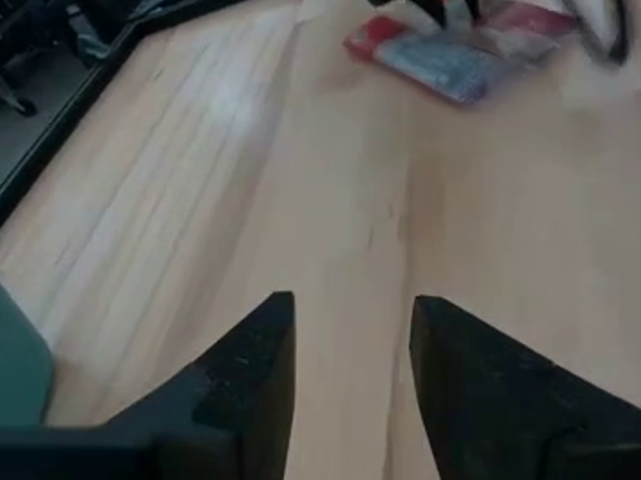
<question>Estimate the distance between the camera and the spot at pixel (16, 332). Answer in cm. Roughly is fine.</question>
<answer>32</answer>
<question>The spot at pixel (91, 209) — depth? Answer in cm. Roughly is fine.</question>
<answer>46</answer>
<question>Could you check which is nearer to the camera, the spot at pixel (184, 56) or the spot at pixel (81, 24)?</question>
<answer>spot at pixel (184, 56)</answer>
